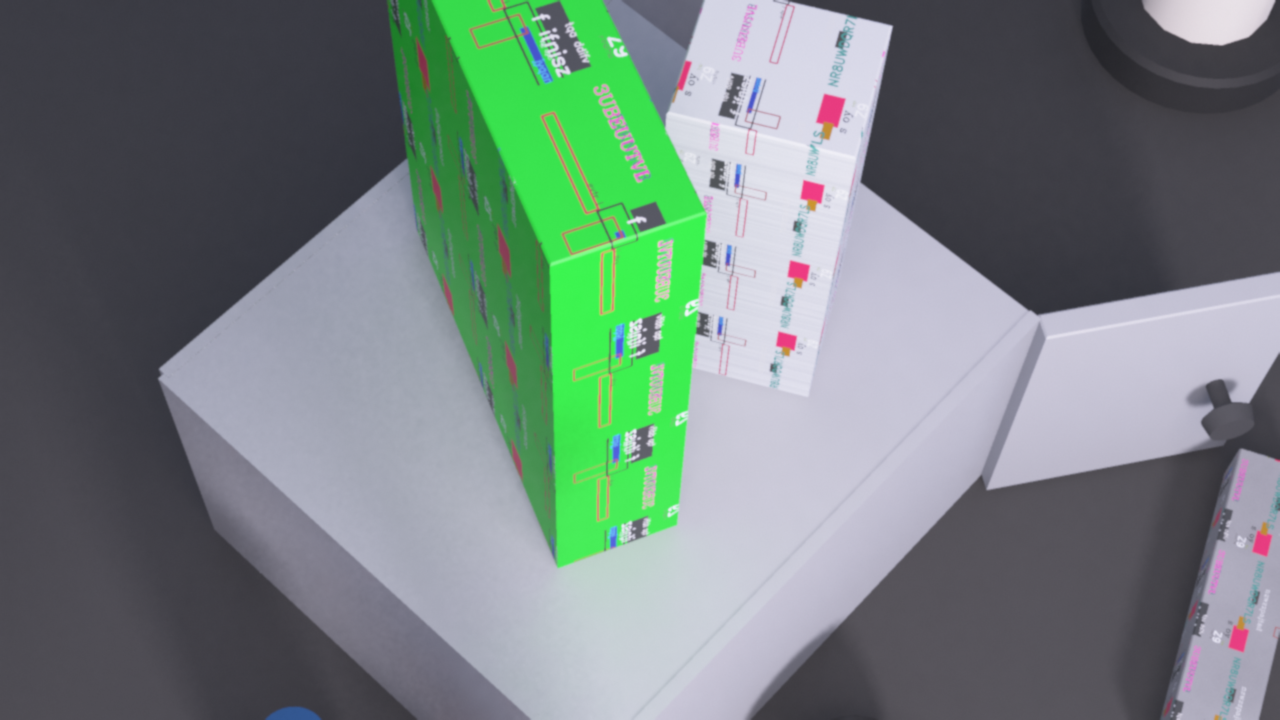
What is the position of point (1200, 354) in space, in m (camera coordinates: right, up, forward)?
(0.288, 0.003, 1.120)

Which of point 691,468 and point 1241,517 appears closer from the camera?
point 691,468

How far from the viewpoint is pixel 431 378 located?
1.05 metres

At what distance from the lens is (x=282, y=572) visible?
1.15 m

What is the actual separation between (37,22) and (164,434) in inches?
12.00

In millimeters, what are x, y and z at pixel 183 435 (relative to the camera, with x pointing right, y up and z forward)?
(-229, -38, 1091)

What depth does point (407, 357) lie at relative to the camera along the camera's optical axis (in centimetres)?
105.1

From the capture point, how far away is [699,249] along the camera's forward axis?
791 mm

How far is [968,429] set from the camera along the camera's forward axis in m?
1.11

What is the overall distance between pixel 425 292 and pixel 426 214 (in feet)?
0.17

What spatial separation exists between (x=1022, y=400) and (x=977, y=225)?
0.21 metres

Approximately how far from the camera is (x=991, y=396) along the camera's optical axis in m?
1.10

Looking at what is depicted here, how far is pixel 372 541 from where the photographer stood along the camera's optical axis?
39.59 inches

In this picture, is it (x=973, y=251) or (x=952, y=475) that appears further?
(x=973, y=251)

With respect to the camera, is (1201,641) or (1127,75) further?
(1127,75)

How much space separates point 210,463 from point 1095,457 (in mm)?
485

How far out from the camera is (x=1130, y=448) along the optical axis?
1213mm
